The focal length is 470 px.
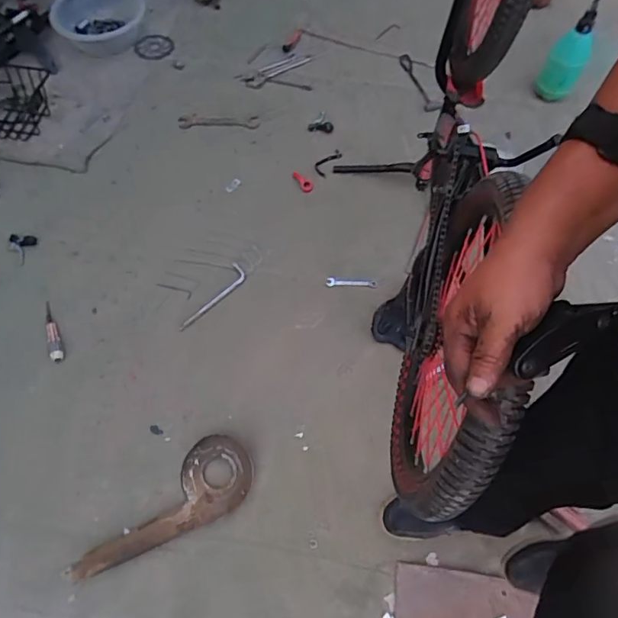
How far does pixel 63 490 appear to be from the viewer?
39.86 inches

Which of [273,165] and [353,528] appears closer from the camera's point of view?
[353,528]

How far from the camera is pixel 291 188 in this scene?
1451mm

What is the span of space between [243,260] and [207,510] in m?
0.67

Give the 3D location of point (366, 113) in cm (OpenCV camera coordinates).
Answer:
(18.7, -64.8, 158.9)

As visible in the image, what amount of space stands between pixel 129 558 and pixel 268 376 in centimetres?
49.5

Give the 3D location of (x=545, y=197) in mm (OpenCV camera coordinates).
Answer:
(165, -78, 344)

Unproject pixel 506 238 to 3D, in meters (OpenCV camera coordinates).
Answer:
(0.146, -0.052, 0.361)

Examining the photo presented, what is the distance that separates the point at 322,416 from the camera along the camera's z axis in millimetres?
1127

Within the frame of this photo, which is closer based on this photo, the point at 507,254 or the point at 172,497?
the point at 507,254

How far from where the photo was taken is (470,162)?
0.81 m

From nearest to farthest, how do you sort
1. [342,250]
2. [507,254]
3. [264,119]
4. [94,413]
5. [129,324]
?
[507,254] → [94,413] → [129,324] → [342,250] → [264,119]

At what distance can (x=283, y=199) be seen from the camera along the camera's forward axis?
4.716 ft

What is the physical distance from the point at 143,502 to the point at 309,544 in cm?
37.8

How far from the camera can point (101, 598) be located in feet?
2.96

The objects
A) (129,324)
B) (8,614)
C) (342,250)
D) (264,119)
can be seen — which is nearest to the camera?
(8,614)

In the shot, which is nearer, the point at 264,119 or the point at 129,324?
the point at 129,324

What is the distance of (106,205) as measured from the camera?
1391 mm

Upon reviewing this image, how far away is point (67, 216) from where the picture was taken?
53.46 inches

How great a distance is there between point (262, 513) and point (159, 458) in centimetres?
27.1

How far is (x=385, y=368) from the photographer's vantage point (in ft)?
3.88

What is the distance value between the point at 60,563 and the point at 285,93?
151.1 cm

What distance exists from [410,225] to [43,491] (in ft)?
3.80
